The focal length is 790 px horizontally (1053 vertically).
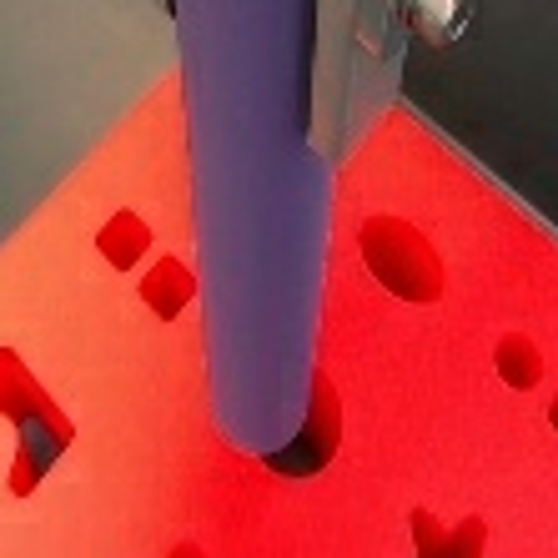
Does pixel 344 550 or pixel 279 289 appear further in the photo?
pixel 344 550

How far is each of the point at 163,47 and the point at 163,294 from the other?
0.464 ft

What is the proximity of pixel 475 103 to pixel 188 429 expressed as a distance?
19.5 cm

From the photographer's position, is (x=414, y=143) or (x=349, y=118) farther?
(x=414, y=143)

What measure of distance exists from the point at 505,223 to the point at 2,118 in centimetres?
24.9

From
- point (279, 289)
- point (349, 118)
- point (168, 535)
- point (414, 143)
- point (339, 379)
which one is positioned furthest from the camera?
point (414, 143)

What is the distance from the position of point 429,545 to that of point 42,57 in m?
0.27

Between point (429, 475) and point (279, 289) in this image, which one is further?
point (429, 475)

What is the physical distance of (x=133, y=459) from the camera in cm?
27.9

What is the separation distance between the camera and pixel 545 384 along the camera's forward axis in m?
0.30

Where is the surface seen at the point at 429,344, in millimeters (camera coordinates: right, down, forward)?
(57, 18, 305)

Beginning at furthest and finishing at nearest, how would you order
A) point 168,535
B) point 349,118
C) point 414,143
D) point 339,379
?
point 414,143 → point 339,379 → point 168,535 → point 349,118

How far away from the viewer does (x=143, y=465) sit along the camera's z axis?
0.28 meters

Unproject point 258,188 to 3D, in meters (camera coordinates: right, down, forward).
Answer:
(-0.004, -0.013, 0.148)

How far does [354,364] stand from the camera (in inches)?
11.78

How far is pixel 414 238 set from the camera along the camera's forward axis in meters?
0.33

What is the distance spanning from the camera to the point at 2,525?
0.874ft

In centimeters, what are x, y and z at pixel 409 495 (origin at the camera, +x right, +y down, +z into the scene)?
(4.5, 5.6, 28.2)

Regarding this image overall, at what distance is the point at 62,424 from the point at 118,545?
4.6 cm

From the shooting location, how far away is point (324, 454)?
0.32 m

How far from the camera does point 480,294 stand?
1.034 ft

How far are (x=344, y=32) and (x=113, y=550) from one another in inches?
7.52

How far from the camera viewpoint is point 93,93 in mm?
405
